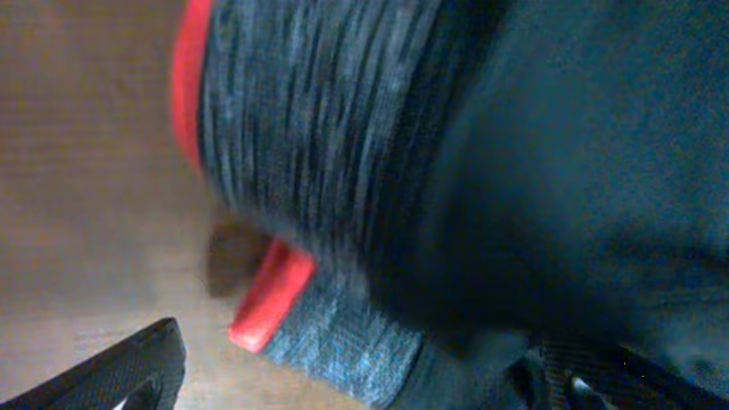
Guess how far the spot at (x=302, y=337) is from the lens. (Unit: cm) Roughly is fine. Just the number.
10
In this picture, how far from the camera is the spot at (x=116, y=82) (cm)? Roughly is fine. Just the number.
10
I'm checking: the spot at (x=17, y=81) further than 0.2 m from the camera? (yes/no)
no
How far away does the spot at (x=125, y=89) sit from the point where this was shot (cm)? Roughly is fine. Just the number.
10
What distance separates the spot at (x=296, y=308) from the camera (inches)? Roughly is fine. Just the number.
4
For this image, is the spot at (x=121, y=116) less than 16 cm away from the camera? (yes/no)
yes
